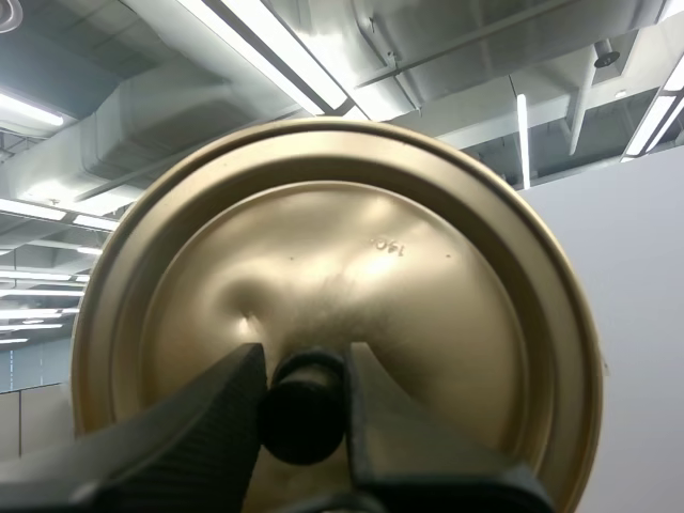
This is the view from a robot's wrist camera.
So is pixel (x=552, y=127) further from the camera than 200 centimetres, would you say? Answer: yes
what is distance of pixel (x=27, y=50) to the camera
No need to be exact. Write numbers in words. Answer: two hundred thirty-eight centimetres
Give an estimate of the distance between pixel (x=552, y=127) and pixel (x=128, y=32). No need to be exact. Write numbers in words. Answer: three hundred twenty-nine centimetres
